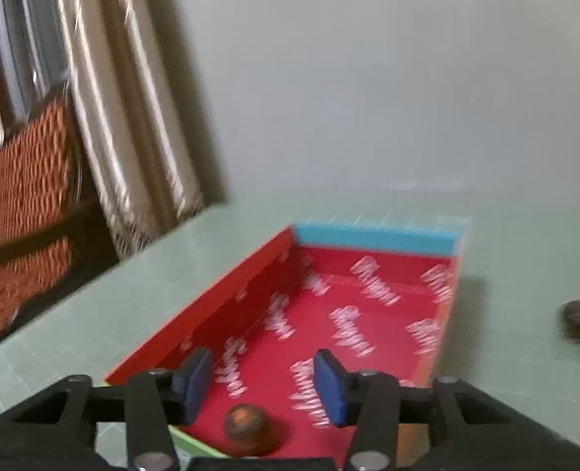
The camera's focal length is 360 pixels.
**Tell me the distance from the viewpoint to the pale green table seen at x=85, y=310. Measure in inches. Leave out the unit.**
15.5

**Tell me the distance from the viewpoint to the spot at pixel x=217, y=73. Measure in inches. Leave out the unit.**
24.6

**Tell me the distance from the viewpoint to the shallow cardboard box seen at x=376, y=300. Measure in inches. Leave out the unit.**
12.3

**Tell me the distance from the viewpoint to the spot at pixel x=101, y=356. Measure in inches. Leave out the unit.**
11.8

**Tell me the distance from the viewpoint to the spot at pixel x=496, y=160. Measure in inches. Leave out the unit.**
17.1

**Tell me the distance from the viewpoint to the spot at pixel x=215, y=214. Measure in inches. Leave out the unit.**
25.3

